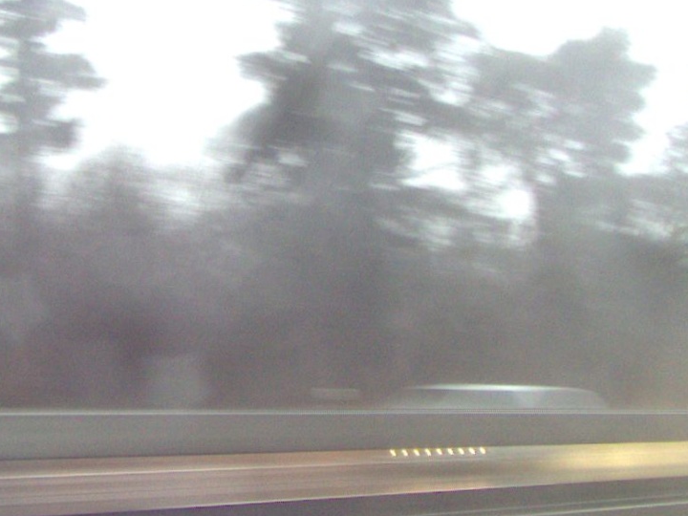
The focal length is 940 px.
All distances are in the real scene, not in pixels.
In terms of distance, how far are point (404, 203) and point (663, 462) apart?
32644 millimetres

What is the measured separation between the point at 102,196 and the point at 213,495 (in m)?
27.3

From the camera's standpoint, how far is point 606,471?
23.3 feet

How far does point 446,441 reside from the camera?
511 cm

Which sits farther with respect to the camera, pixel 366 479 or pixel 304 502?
pixel 304 502

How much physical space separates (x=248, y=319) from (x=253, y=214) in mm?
3945

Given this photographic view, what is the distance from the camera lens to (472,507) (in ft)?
18.1

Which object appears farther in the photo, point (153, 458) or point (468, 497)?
point (468, 497)

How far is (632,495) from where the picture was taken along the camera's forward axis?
6439 mm

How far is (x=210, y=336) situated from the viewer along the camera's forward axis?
33.9 meters

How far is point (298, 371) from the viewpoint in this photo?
39499 mm

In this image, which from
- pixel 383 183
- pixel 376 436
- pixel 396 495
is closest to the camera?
pixel 376 436

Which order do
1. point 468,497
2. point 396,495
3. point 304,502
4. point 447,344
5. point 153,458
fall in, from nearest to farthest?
point 153,458
point 304,502
point 396,495
point 468,497
point 447,344

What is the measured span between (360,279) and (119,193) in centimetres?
1580

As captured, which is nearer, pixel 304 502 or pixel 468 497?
pixel 304 502

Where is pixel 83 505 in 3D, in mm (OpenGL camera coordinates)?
(-1213, -1112, -4227)

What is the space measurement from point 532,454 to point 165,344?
27363mm

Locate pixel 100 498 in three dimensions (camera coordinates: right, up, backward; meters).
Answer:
(-1.11, -1.05, -4.14)

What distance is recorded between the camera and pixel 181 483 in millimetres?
4097

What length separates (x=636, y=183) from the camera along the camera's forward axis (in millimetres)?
46949

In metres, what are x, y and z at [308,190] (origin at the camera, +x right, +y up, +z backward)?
(-1.47, 2.49, -37.45)

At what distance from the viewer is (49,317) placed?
29.2 metres

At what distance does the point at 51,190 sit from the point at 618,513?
84.5ft
